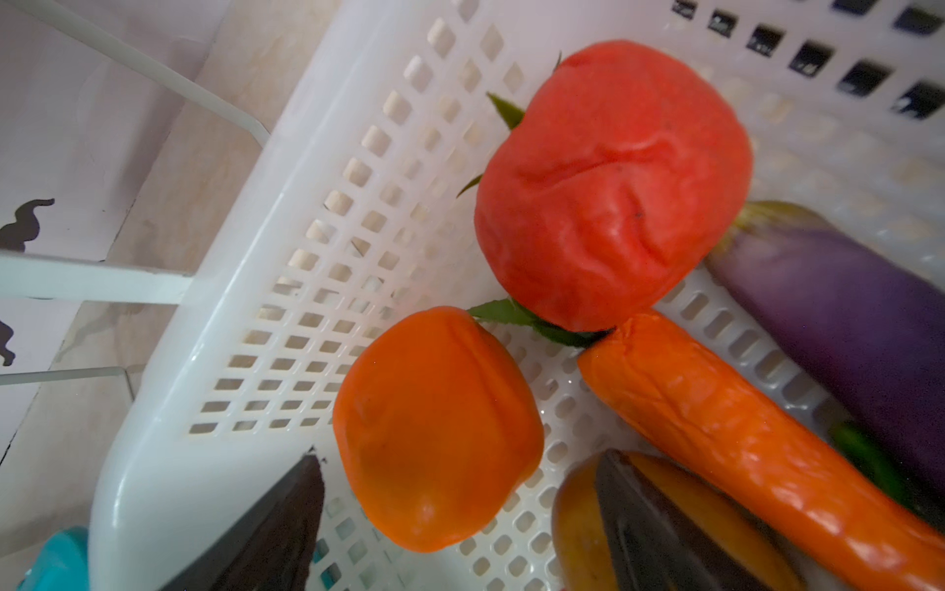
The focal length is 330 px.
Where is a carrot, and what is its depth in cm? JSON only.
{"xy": [674, 390], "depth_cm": 9.5}
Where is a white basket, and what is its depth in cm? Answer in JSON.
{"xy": [346, 247], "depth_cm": 11.0}
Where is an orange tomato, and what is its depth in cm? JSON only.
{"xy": [438, 423], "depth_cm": 9.4}
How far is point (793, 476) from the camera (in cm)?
8.2
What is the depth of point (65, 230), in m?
0.394
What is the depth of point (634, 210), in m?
0.072
